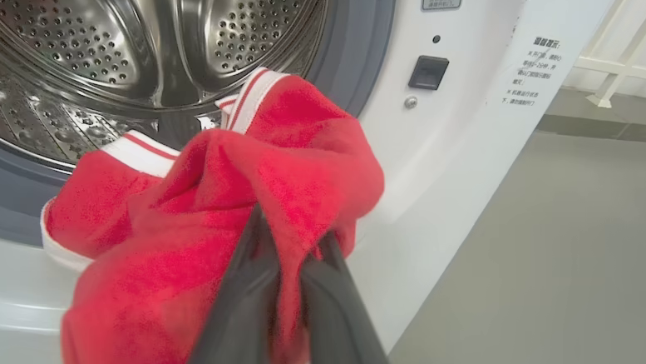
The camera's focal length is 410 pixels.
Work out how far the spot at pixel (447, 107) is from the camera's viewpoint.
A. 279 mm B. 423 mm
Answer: A. 279 mm
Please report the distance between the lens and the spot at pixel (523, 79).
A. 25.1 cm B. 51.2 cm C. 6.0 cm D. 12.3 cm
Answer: A. 25.1 cm
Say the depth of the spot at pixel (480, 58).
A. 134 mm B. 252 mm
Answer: B. 252 mm
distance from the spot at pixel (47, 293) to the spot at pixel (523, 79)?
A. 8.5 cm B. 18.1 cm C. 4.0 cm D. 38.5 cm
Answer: D. 38.5 cm
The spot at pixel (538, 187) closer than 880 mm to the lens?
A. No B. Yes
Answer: A. No
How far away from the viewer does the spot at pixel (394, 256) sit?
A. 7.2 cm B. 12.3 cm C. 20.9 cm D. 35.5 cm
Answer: D. 35.5 cm
